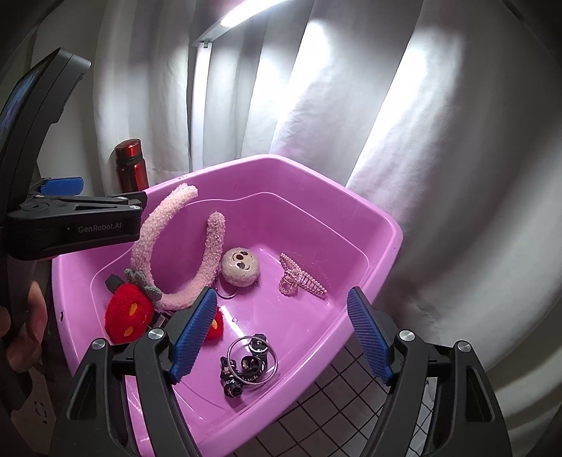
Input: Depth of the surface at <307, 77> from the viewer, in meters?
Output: 0.250m
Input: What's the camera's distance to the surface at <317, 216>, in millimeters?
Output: 332mm
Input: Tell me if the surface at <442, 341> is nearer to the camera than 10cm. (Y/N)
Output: N
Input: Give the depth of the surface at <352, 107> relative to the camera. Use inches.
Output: 11.2in
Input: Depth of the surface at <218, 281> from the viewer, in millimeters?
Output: 362mm
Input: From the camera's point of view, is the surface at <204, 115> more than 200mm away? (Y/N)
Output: Y
